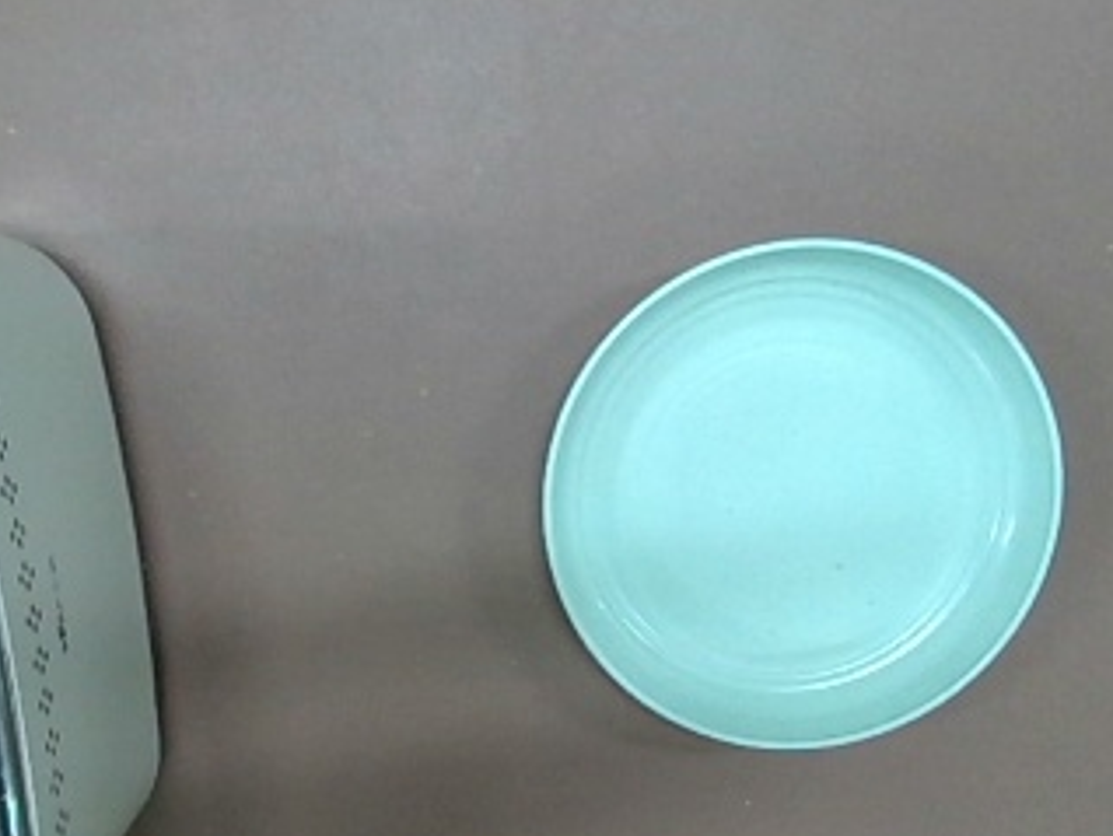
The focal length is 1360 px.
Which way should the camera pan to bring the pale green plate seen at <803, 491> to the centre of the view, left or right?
right
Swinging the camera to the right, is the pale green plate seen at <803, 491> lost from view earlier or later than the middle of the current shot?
later
